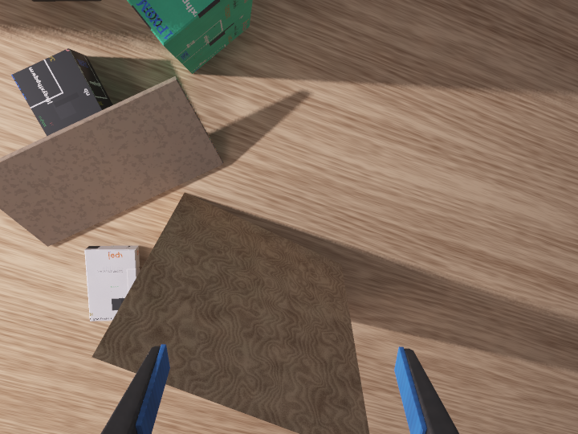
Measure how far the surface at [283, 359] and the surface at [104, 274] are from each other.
0.191 m

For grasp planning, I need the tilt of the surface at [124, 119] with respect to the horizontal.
37 degrees

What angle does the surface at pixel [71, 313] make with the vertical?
90 degrees

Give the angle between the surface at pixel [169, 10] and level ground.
0 degrees

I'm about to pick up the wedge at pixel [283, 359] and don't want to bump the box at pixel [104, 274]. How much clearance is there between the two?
0.017 m

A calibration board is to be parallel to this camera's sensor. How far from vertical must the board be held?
76 degrees

